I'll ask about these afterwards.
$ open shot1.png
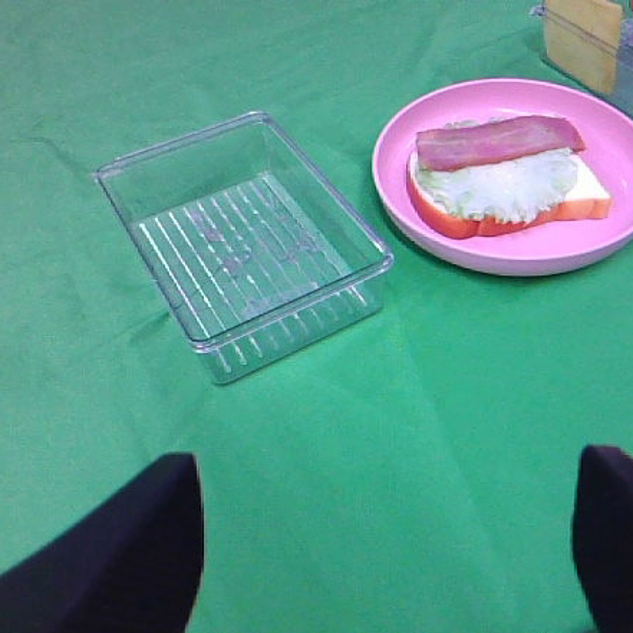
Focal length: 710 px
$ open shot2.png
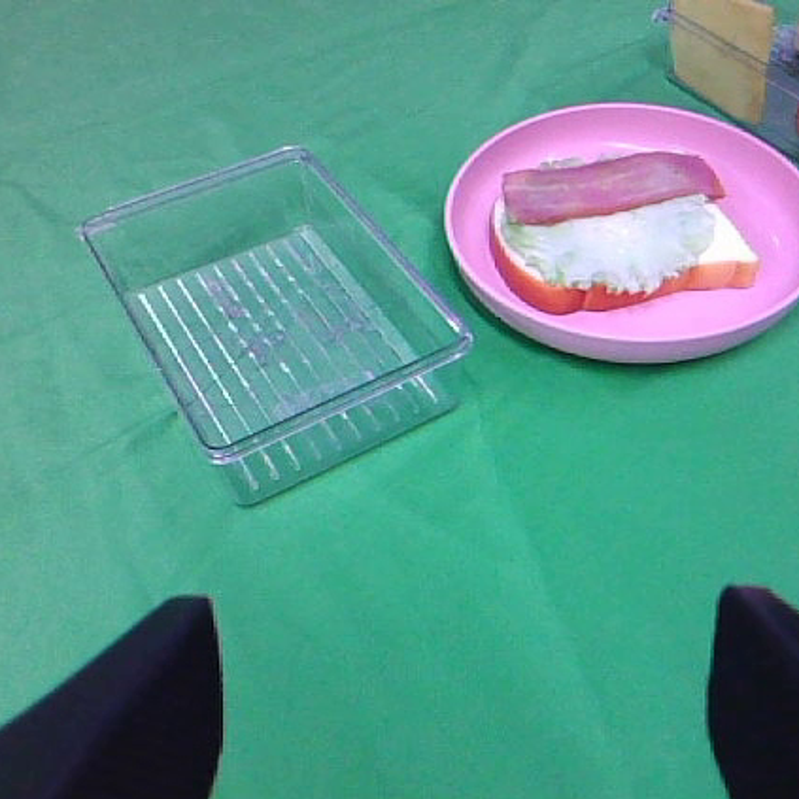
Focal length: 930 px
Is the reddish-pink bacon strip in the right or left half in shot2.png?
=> right
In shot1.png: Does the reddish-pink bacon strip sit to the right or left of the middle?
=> right
